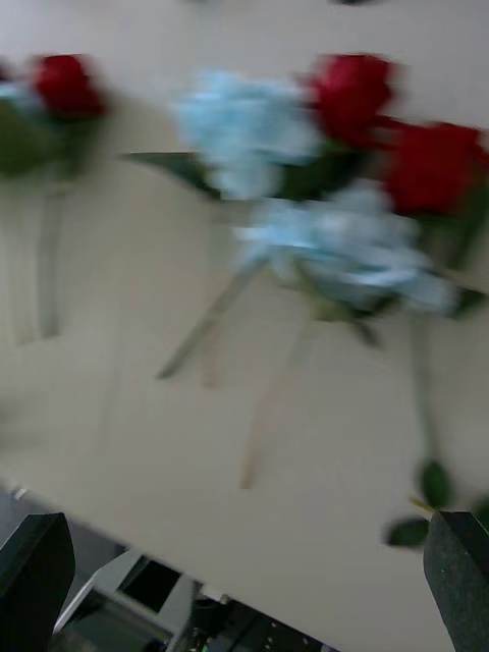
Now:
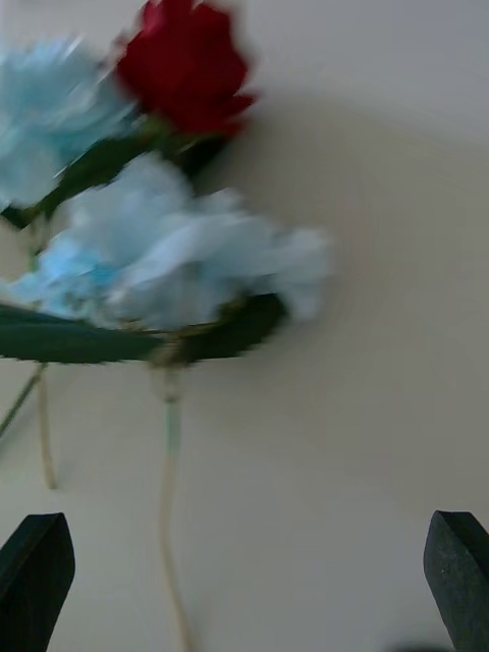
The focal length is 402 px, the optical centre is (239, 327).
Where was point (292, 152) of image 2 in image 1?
hidden
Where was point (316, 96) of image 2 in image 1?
[425, 124]
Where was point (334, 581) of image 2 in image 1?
[401, 452]
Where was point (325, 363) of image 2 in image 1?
[411, 315]
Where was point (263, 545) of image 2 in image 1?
[355, 429]
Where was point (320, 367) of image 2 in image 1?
[407, 317]
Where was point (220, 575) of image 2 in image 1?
[323, 446]
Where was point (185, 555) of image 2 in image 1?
[300, 433]
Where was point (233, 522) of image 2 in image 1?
[336, 413]
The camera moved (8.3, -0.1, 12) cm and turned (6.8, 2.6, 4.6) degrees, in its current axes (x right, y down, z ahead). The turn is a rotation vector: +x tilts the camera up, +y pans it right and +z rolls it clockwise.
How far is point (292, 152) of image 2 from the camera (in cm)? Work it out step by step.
In image 1: hidden, so can't triangulate
Depth by eye ≈ 24.5 cm
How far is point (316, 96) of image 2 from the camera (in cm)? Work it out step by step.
In image 1: (425, 124)
Lens distortion: small
Corrected for the turn = (425, 124) rotated by (-6.8, -2.6, -4.6) degrees = (381, 171)
Shift in y = 171 − 96 = 75 px
Pixels from centre = 171 − 327 = -156 px
Depth = (focal length × move down − pixels from centre × move ahead) / shift = (402 × (-0.1) − (-156) × 12) / 75 = (-40.2 − (-1872)) / 75 = 1831.8 / 75 = 24.4 cm
